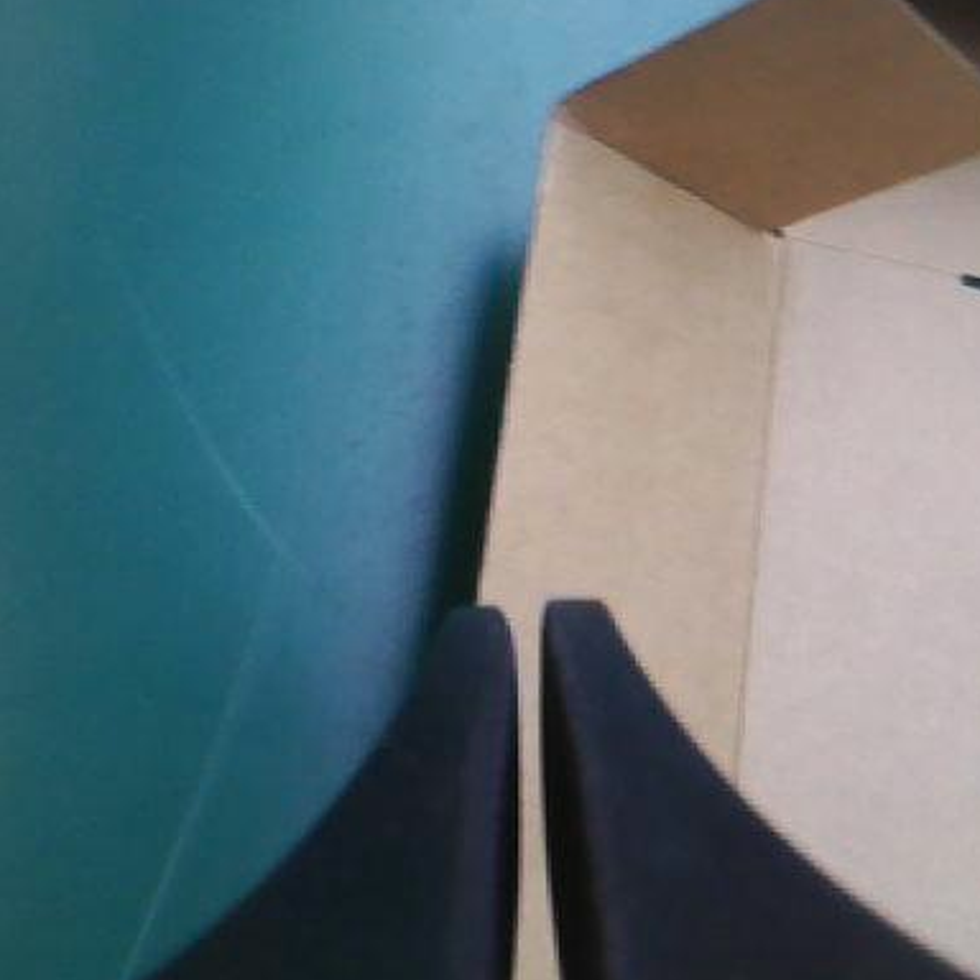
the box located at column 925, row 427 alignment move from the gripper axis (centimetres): 12.6 right / 8.3 down
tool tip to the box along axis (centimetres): 25.4
